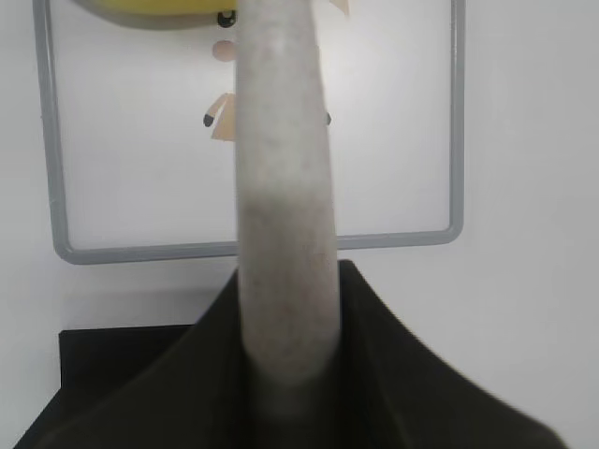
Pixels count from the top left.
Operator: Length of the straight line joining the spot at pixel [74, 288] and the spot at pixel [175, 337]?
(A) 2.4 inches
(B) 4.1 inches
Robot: (A)
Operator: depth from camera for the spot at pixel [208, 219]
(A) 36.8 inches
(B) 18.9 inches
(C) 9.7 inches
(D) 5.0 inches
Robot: (C)
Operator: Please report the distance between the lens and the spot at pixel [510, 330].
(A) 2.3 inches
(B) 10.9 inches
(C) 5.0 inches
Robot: (B)
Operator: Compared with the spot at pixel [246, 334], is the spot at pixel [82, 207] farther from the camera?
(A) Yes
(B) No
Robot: (A)
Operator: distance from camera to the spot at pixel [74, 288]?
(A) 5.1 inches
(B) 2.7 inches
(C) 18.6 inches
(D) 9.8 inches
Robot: (D)
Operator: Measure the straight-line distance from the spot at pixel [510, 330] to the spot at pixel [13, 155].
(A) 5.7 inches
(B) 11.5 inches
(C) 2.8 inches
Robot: (B)
